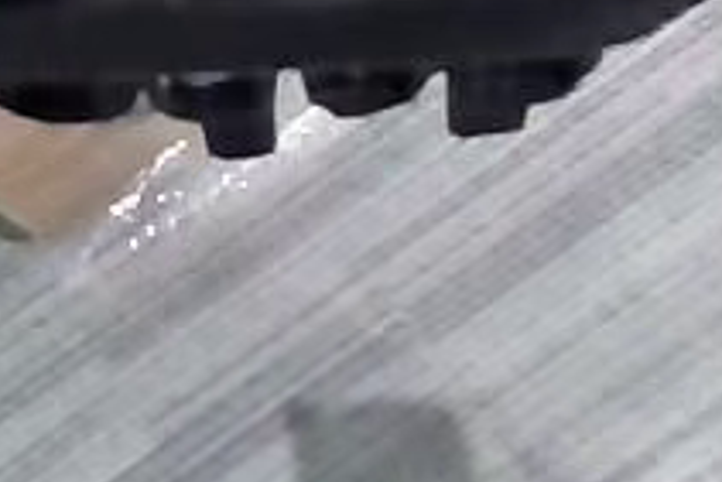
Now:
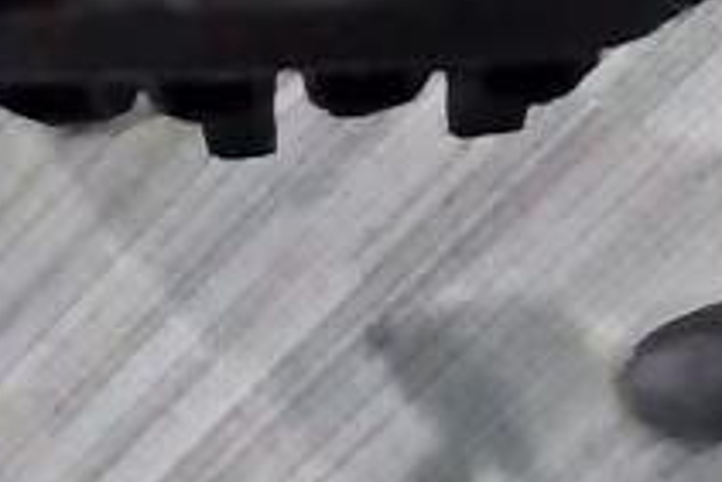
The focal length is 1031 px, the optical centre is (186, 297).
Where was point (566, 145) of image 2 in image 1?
[355, 357]
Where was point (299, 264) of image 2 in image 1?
[89, 426]
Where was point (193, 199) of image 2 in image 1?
[0, 341]
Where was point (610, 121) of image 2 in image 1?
[398, 342]
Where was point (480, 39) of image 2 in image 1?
on the gripper
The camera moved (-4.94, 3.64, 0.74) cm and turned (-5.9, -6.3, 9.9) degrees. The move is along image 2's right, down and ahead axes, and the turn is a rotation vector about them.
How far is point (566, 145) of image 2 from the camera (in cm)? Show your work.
Match in image 1: (355, 357)
Lens distortion: small
With the camera's turn undone = (355, 357) rotated by (5.9, 6.3, -9.9) degrees = (473, 211)
Disparity in x = 473 - 566 = -93 px
Pixels from centre = 473 - 186 = 287 px
Depth = (focal length · move right - pixels from centre · move ahead) / disparity = (1031 · (-4.94) - 287 · 0.74) / (-93) = (-5093.14 - 212.38) / (-93) = -5305.52 / (-93) = 57.0 cm
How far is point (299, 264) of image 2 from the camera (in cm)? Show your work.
Match in image 1: (89, 426)
Lens distortion: small
With the camera's turn undone = (89, 426) rotated by (5.9, 6.3, -9.9) degrees = (217, 324)
Disparity in x = 217 - 299 = -82 px
Pixels from centre = 217 - 186 = 31 px
Depth = (focal length · move right - pixels from centre · move ahead) / disparity = (1031 · (-4.94) - 31 · 0.74) / (-82) = (-5093.14 - 22.94) / (-82) = -5116.08 / (-82) = 62.4 cm
